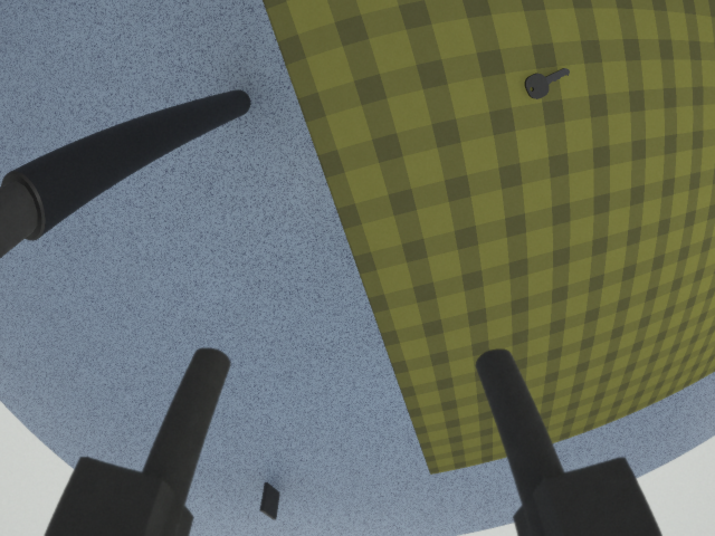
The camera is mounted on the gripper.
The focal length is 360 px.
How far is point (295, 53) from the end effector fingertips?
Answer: 0.247 m
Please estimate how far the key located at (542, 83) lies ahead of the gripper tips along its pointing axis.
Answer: 0.215 m
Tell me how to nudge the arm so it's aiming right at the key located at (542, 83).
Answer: 0.157 m right / 0.086 m up
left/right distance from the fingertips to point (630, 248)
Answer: 0.315 m right
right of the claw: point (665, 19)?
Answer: Yes
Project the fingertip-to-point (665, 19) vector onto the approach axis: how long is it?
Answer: 0.211 m
